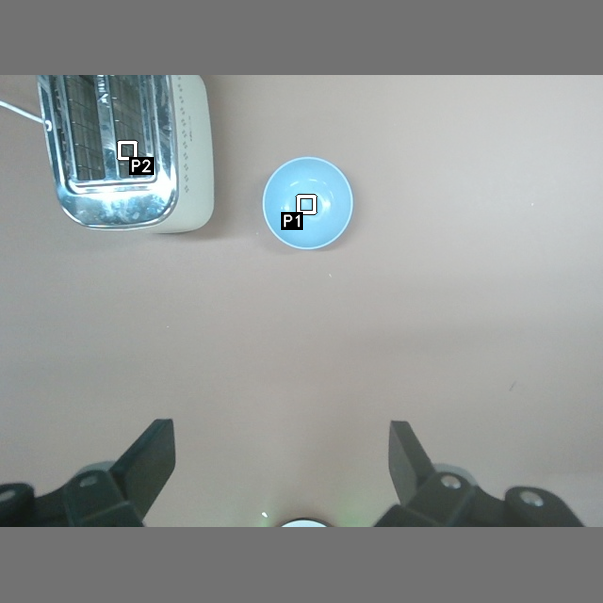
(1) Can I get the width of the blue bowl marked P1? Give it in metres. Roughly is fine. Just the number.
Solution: 0.14
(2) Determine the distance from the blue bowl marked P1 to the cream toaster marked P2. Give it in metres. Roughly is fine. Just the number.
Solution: 0.26
